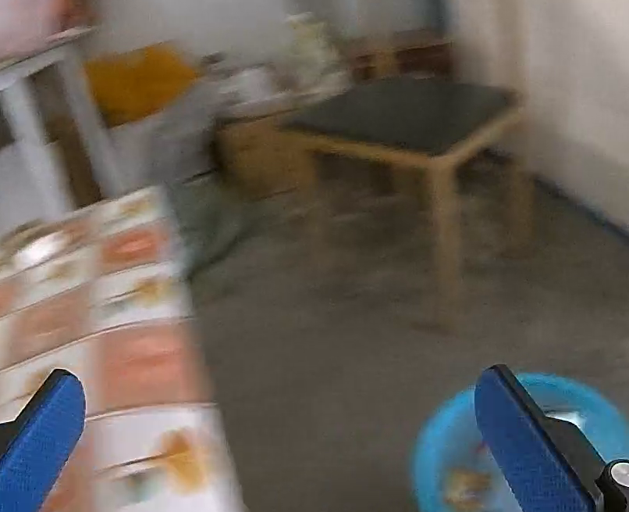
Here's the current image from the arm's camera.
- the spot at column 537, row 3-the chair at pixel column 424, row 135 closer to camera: The chair at pixel column 424, row 135
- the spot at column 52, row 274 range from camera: 49.2 cm
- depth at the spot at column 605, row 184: 106.4 cm
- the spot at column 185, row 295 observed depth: 124.2 cm
